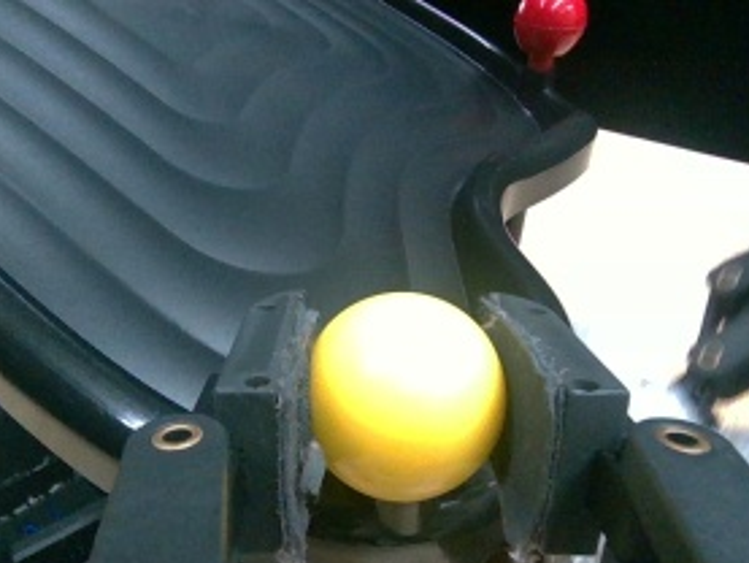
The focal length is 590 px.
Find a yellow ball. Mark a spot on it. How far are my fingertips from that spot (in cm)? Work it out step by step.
Where the fingertips would meet: pixel (391, 364), depth ≈ 11.4 cm
Yellow ball: pixel (406, 374), depth ≈ 8.5 cm
Forward = object depth - fingertip depth = 8.5 - 11.4 = -2.9 cm
Right of the fingertips ≈ 0.0 cm
Down from the fingertips ≈ 0.0 cm
Total distance = √(forward² + right² + down²) = √((-2.9)² + 0.0² + 0.0²) = 2.9 cm
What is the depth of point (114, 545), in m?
0.055
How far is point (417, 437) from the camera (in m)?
0.083
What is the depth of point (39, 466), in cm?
24.0
